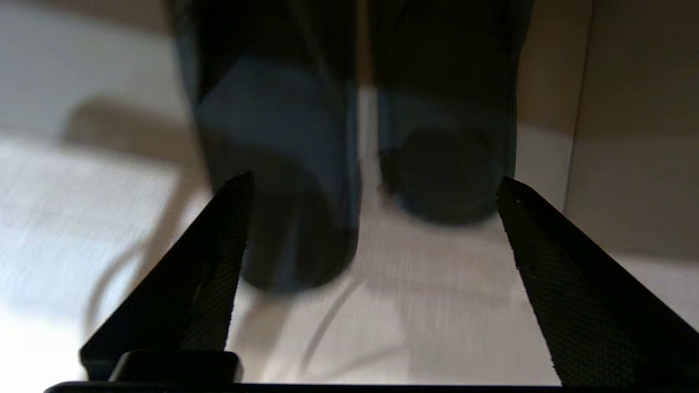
(1) What is the distance between the camera and the surface at (446, 268) in m?
Solution: Approximately 0.296 m.
(2) Camera-to-surface at (176, 200) range in m?
Solution: Approximately 0.269 m.
(3) depth of the surface at (52, 291)
In m, please.
Solution: Approximately 0.256 m.
(4) what depth is the surface at (247, 292) at
In m, please.
Solution: Approximately 0.275 m.
